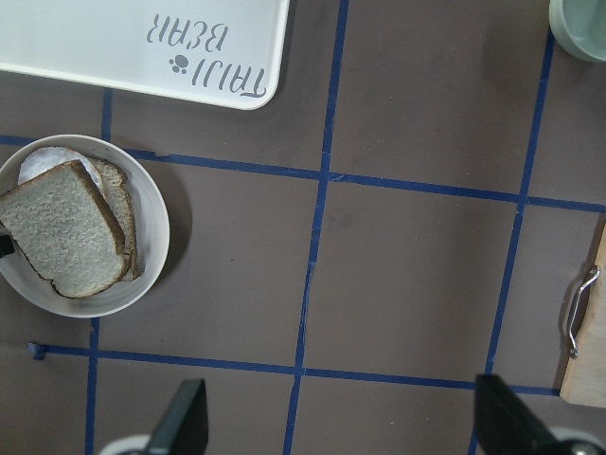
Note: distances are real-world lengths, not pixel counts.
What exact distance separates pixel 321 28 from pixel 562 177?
331 mm

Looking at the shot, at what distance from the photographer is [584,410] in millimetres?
568

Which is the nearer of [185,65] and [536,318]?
[185,65]

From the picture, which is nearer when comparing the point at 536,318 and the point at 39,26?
the point at 39,26

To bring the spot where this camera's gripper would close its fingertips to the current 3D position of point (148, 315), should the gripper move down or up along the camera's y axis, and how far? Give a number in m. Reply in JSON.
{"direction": "down", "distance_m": 0.047}

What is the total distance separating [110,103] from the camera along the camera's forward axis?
18.78 inches

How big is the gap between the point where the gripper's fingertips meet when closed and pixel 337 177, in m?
0.363

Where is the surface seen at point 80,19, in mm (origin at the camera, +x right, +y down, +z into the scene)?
(-241, -217, 461)

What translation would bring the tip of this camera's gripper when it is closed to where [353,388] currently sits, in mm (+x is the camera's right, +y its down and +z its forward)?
(45, 143, 385)

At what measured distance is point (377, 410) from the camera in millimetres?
552

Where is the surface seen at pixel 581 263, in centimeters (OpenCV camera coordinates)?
(33.6, 4.7, 53.6)

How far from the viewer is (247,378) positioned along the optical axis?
535 millimetres

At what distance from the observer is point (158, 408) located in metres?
0.535

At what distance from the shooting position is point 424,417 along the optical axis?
55.7 centimetres

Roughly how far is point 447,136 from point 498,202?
101 millimetres

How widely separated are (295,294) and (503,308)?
25.7 cm

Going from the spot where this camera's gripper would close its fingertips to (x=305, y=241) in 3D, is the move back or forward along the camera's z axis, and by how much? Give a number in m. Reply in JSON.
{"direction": "forward", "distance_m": 0.353}

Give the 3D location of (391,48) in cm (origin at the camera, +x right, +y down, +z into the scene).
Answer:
(9.2, -19.5, 48.4)

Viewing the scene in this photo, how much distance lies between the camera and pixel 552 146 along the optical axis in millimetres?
512

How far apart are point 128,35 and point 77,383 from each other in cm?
40.6

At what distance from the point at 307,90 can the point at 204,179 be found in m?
0.152

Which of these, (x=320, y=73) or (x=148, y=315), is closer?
(x=320, y=73)

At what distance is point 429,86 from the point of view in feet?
1.618

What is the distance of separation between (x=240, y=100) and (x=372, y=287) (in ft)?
0.871

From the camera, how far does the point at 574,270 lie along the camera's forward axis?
53.7cm
